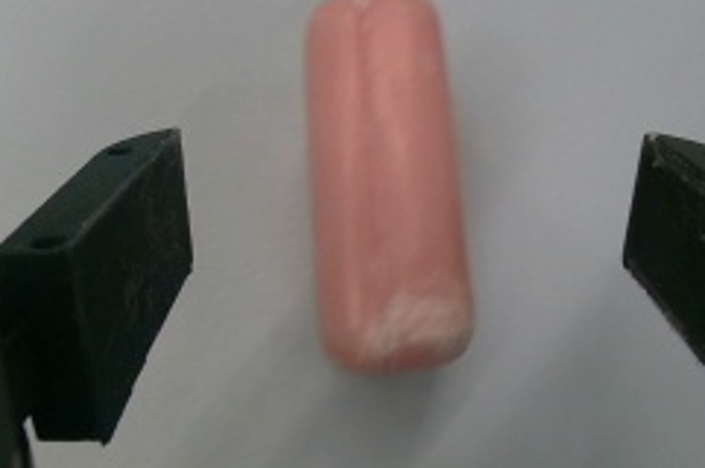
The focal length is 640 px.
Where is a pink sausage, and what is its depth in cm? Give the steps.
Location: (387, 220)
Opposite edges: (313, 186), (453, 172)
Size in pixels = sqrt((453 - 313)**2 + (186 - 172)**2) = 141 px
Real size ~ 2.8 cm
Distance from the camera = focal length * real size / size in pixels = 640 * 2.8 / 141 = 12.7 cm
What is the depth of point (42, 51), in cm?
18.7
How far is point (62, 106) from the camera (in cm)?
18.2
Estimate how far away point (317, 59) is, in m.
0.133
